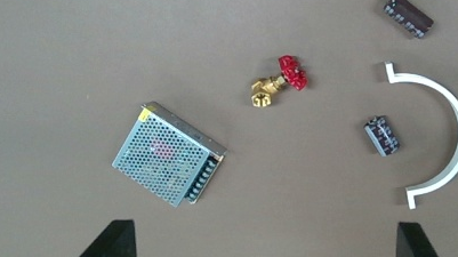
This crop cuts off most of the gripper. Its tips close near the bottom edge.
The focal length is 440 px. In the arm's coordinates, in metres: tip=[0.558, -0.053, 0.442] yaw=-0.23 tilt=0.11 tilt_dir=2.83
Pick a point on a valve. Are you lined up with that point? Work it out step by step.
Valve: pixel (291, 74)
Spot straight below the gripper: (322, 98)
Gap right in the picture ~ -0.036 m
Gap up in the picture ~ 0.036 m
Picture right, in the arm's axes = (cos(yaw), sin(yaw)) = (cos(-0.23), sin(-0.23)) = (0.974, -0.228)
Picture up, in the arm's axes = (-sin(yaw), cos(yaw)) = (0.228, 0.974)
Move = gap right * picture right + gap up * picture up = -0.036 * (0.974, -0.228) + 0.036 * (0.228, 0.974) = (-0.027, 0.043) m
Target = tip + move = (0.558, -0.053) + (-0.027, 0.043) = (0.531, -0.010) m
Length of the move = sqrt((-0.027)**2 + 0.043**2) = 0.051 m
Lined up (within 0.02 m)? 0.051 >= 0.02, so no
